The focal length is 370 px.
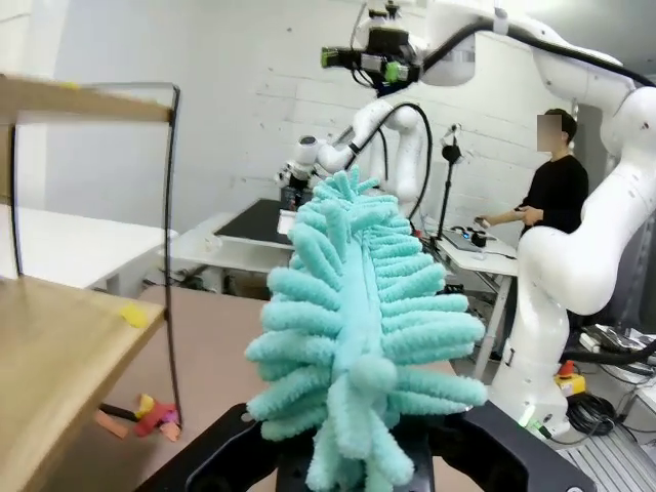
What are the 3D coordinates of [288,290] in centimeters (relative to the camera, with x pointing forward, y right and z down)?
(9.7, -1.1, 1.0)

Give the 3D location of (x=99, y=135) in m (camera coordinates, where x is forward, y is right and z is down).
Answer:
(1.707, -1.257, -0.637)

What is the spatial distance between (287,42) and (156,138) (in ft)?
4.62

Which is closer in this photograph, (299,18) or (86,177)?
(86,177)

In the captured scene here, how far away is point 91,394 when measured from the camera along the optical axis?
0.642ft

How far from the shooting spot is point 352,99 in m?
3.03

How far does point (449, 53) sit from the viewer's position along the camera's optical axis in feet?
1.85

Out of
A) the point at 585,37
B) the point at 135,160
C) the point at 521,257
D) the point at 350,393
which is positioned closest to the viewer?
the point at 350,393

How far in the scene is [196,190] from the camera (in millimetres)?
3078

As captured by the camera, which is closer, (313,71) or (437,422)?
(437,422)

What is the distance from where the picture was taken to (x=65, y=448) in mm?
154

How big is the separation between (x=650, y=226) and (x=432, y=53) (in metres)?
3.27

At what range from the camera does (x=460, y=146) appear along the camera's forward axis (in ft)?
10.26

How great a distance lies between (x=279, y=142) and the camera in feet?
10.12

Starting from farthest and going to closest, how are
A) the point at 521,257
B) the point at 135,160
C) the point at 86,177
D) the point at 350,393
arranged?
the point at 135,160, the point at 86,177, the point at 521,257, the point at 350,393

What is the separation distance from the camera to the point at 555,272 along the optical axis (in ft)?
1.74

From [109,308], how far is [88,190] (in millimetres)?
1811

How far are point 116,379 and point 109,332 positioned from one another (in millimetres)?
49

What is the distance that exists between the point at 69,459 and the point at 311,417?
0.38m

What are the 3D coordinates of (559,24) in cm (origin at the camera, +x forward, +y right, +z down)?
(240.8, 205.4, -203.0)

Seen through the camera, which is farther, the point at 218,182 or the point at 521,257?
the point at 218,182

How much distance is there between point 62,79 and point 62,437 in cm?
179.7

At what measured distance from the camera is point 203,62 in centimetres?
280.8
